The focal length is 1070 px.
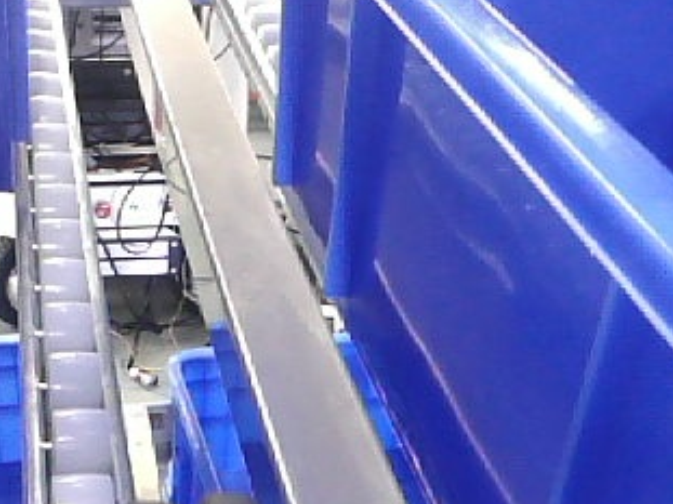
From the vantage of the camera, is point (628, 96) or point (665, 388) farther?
point (628, 96)

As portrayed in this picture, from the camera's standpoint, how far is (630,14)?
1.827ft

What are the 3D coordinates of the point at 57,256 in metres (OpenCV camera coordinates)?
(-0.134, 0.002, 0.504)

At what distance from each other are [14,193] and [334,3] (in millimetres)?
205

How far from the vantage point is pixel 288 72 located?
0.51m

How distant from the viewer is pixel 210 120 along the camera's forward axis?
0.52 meters

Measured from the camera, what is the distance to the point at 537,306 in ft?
0.96

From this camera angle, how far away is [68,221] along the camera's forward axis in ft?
1.74

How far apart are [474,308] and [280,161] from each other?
0.23 meters

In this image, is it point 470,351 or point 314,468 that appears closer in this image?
point 314,468

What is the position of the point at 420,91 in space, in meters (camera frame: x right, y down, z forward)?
(0.027, -0.053, 0.365)

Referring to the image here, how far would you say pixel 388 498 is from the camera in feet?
0.97

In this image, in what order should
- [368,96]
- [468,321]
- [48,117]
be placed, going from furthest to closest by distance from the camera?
[48,117] > [368,96] > [468,321]

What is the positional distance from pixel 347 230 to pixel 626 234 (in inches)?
9.63

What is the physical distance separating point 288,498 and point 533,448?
0.07m

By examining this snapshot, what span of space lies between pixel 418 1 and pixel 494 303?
0.295 ft

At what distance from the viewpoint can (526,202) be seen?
0.953ft

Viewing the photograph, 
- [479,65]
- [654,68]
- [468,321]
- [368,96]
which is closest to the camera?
[479,65]

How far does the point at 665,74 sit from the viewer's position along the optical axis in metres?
0.58

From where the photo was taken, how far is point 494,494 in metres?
0.33

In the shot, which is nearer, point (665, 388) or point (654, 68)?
point (665, 388)

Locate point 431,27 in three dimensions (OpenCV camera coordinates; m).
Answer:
(0.025, -0.061, 0.301)

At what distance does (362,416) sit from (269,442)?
29mm
